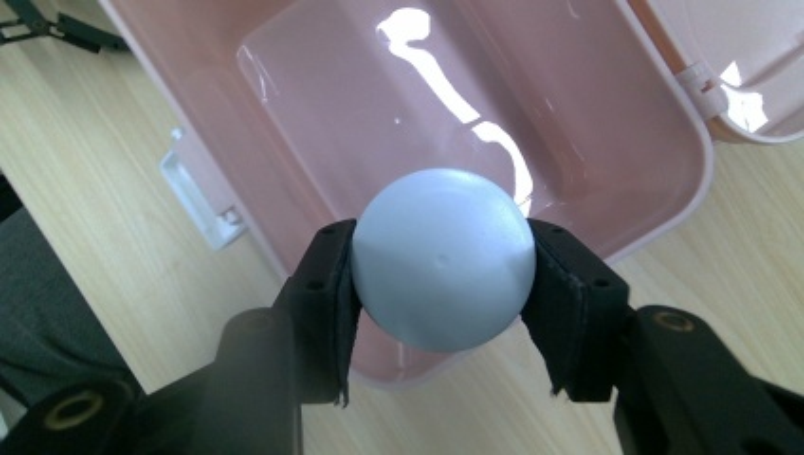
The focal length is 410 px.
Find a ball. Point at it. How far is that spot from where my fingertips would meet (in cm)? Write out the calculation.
Where the fingertips would meet: at (433, 251), depth ≈ 11.2 cm
Ball: at (442, 241), depth ≈ 8.0 cm
Ahead = object depth − fingertip depth = 8.0 − 11.2 = -3.2 cm
Right of the fingertips ≈ -0.1 cm
Down from the fingertips ≈ -0.4 cm
Distance = √(ahead² + right² + down²) = √((-3.2)² + (-0.1)² + (-0.4)²) = 3.2 cm
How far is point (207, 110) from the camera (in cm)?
17.9
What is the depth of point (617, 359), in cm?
7.2
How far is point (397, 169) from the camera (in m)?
0.275
